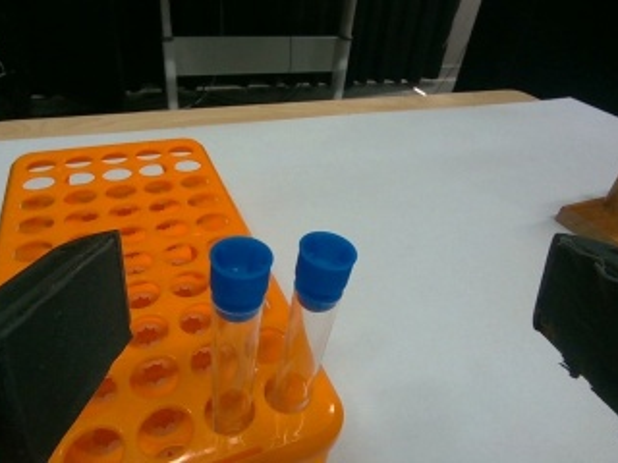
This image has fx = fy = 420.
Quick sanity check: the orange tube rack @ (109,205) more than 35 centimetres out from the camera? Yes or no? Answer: No
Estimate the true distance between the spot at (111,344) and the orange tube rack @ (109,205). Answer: Roughly 18 centimetres
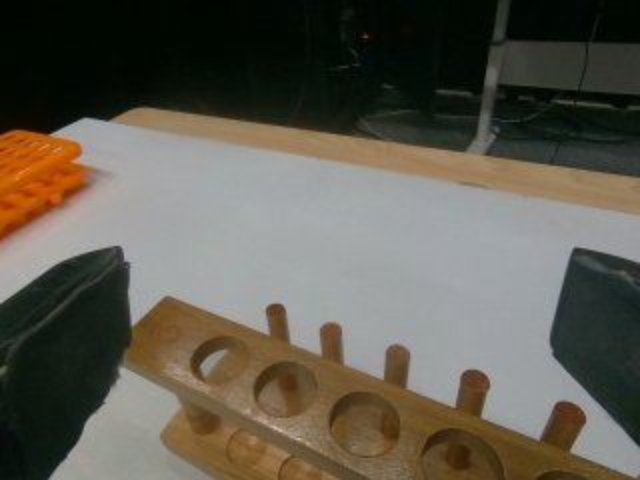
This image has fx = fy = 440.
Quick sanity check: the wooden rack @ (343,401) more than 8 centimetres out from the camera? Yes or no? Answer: Yes
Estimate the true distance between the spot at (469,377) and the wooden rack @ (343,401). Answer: Roughly 5 centimetres
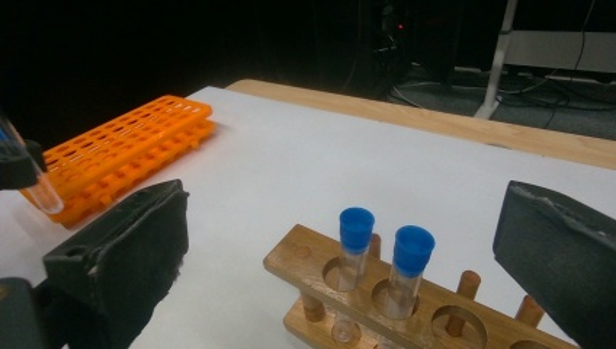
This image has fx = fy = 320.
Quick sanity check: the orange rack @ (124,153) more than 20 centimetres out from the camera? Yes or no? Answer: Yes
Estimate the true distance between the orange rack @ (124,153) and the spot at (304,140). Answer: Roughly 23 centimetres
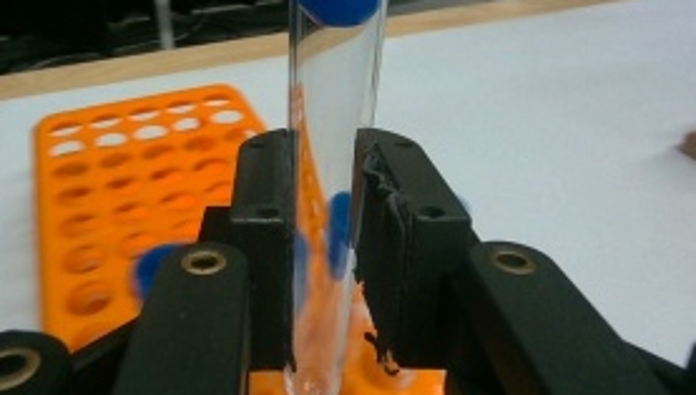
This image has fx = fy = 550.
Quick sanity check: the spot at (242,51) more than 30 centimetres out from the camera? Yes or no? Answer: Yes
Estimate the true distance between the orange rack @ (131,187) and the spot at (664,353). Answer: Roughly 26 centimetres
